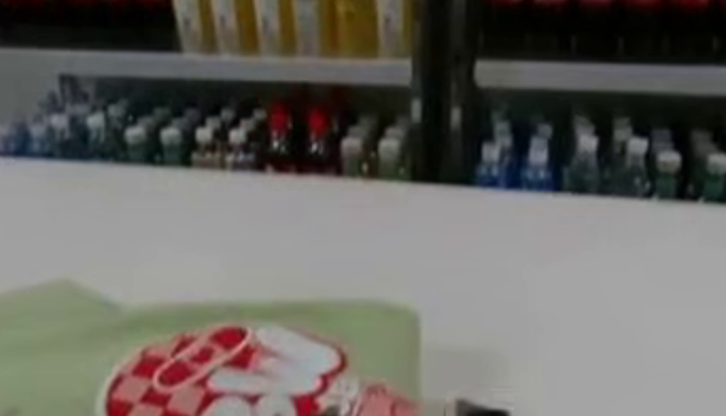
Which one is deeper in the image, the spot at 92,226 or the spot at 338,11?
spot at 338,11

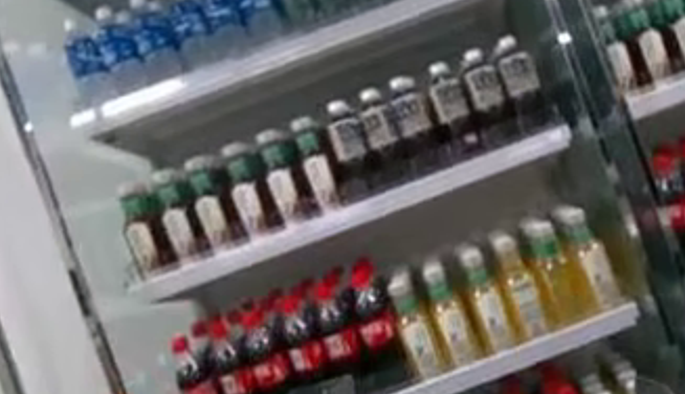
Which one is deeper in the image, the spot at 434,244 or the spot at 564,233?
spot at 434,244

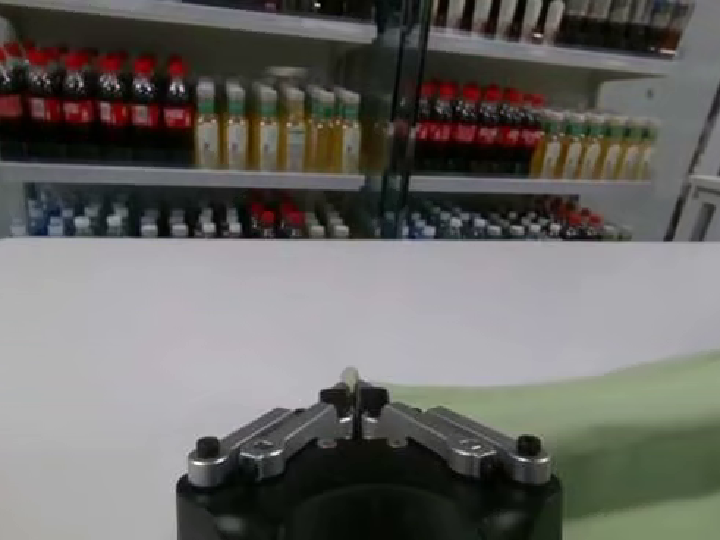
Which one is deeper in the image, the spot at 527,170 or the worktop located at 148,338?
spot at 527,170

